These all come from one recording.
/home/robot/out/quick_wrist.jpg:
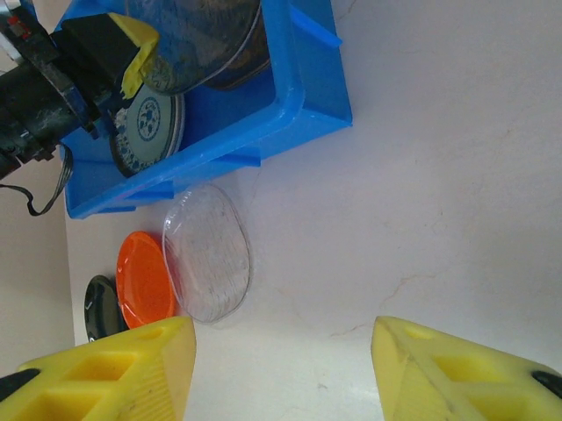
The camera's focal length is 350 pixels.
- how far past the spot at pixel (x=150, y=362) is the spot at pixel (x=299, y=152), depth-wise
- 239 millimeters
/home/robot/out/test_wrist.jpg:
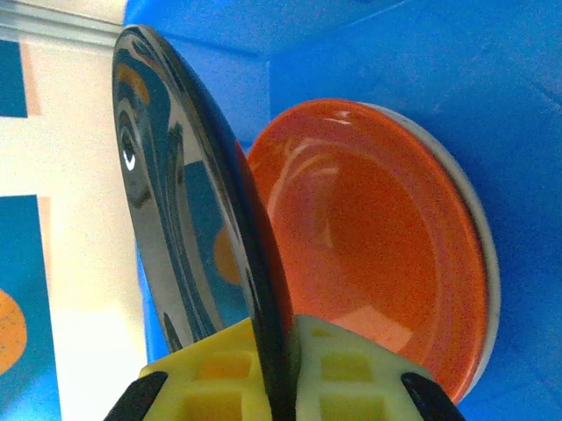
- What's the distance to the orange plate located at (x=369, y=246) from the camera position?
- 157 millimeters
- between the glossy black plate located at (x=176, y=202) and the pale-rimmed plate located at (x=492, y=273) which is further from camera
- The glossy black plate
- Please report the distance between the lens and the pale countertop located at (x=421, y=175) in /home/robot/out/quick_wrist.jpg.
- 237 millimeters
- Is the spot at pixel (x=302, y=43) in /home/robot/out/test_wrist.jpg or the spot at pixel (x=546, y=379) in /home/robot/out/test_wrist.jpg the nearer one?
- The spot at pixel (x=546, y=379) in /home/robot/out/test_wrist.jpg
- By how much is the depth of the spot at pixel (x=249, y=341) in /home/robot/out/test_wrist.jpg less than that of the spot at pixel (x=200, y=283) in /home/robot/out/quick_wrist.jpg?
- 331 millimeters
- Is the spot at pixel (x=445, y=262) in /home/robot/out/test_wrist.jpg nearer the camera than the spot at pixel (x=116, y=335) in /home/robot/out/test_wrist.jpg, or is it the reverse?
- The spot at pixel (x=445, y=262) in /home/robot/out/test_wrist.jpg
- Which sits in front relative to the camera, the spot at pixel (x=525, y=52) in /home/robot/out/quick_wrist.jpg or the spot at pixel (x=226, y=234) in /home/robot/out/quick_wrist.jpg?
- The spot at pixel (x=525, y=52) in /home/robot/out/quick_wrist.jpg
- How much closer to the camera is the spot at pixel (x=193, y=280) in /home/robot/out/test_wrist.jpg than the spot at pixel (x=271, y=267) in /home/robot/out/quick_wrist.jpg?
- 162 millimeters
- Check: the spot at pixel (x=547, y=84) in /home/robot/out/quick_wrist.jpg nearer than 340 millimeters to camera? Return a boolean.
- True
